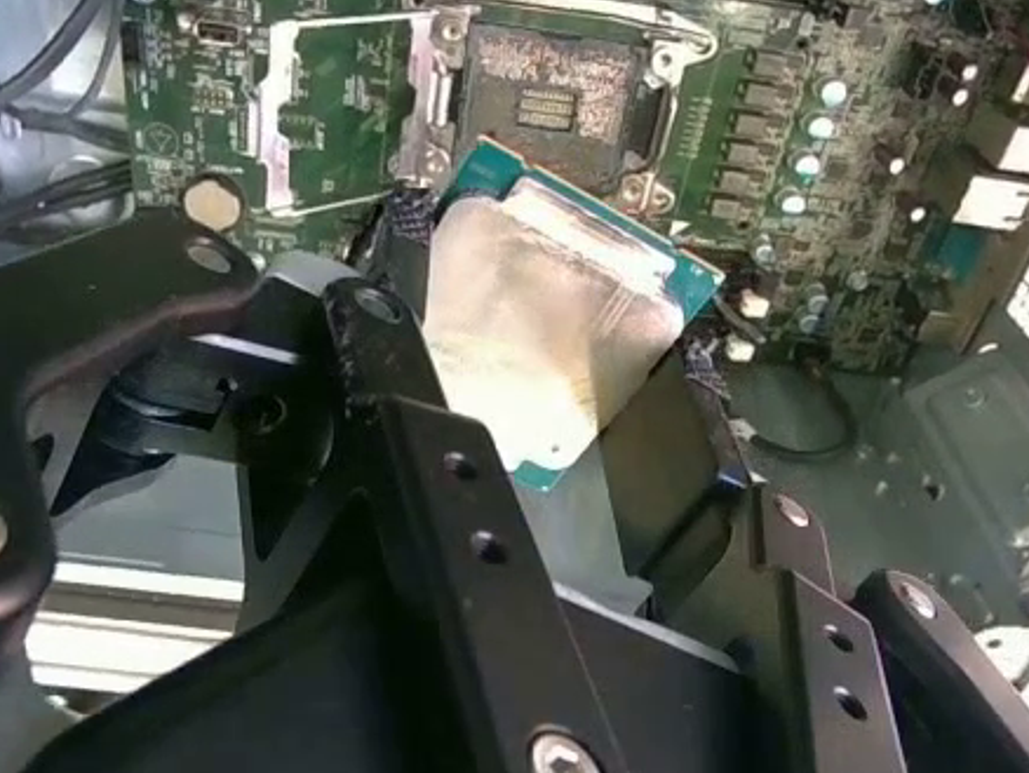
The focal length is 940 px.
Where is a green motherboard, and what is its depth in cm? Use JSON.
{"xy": [736, 22], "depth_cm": 29.9}
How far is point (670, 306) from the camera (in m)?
0.144
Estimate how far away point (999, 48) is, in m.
0.295
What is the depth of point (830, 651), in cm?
8.9
